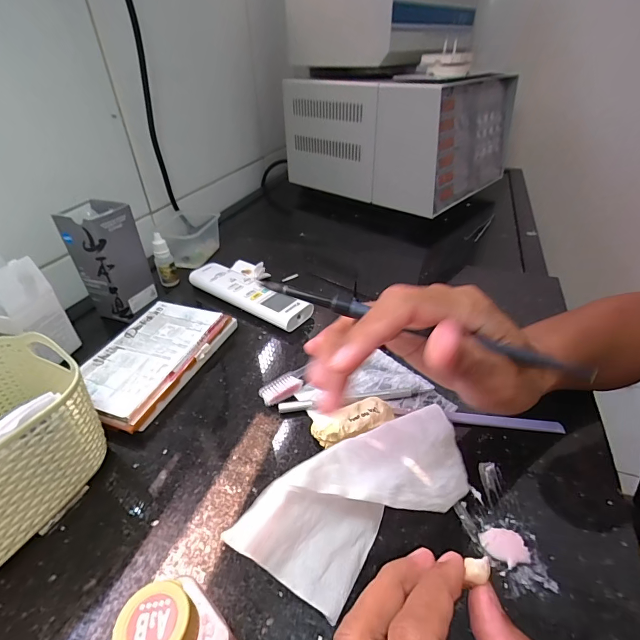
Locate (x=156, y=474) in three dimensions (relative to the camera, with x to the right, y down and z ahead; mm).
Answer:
(-121, 115, 272)

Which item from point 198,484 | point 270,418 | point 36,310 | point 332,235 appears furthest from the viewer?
point 332,235

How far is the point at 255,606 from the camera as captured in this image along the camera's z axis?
0.206 metres

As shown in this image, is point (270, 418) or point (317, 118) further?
point (317, 118)

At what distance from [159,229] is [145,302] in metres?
0.197

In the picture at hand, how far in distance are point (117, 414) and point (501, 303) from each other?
0.414 meters

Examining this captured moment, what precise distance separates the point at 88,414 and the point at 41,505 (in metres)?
0.059

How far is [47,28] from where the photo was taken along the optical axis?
0.458 meters

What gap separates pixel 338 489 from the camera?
0.680 feet

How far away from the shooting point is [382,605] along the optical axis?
0.470 ft

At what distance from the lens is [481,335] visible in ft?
0.587

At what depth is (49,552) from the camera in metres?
0.231

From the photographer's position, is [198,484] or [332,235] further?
[332,235]

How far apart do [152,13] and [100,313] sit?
2.332 feet

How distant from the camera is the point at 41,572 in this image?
0.728 ft

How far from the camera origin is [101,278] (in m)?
0.426

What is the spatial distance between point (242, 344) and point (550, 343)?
0.281 metres

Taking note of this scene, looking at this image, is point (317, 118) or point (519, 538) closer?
point (519, 538)

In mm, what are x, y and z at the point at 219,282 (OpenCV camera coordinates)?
(-125, -47, 456)

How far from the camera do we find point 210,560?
22.4 centimetres

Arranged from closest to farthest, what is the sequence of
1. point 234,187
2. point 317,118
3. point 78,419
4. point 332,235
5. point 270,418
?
point 78,419 → point 270,418 → point 317,118 → point 332,235 → point 234,187

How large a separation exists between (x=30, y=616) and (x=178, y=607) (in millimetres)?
128

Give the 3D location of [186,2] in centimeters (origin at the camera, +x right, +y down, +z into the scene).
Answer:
(-27.5, -65.3, 75.4)
